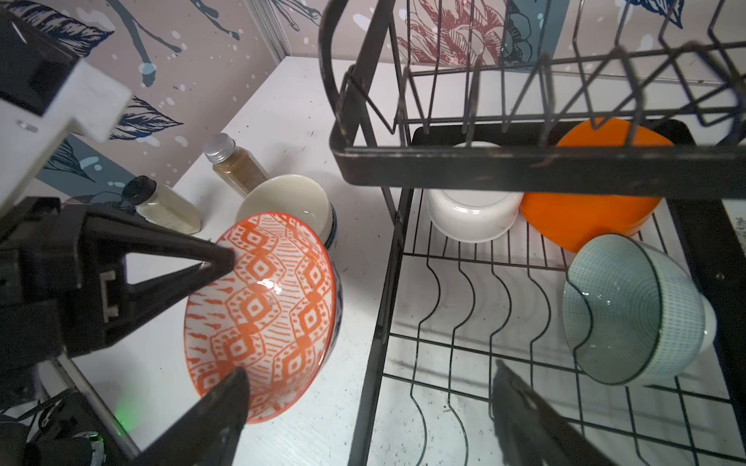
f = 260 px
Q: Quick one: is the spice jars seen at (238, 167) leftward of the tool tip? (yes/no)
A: Yes
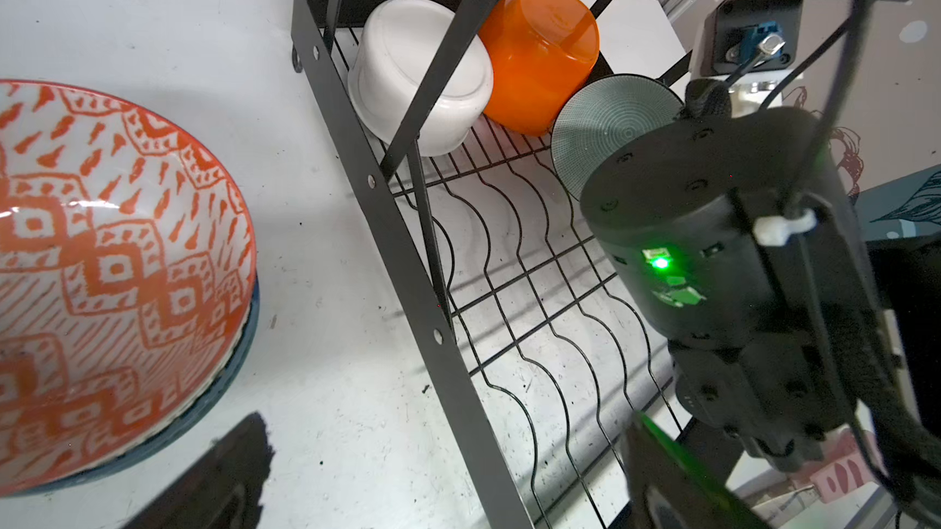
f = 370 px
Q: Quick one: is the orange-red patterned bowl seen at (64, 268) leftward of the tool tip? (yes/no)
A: Yes
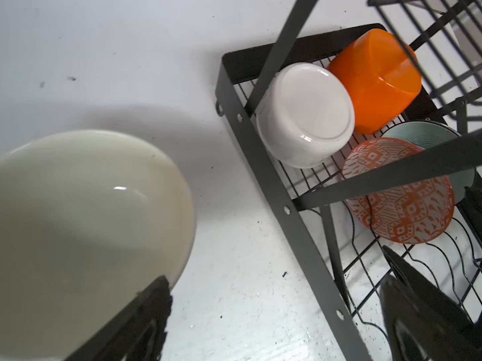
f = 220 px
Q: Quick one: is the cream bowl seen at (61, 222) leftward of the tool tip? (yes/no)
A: Yes
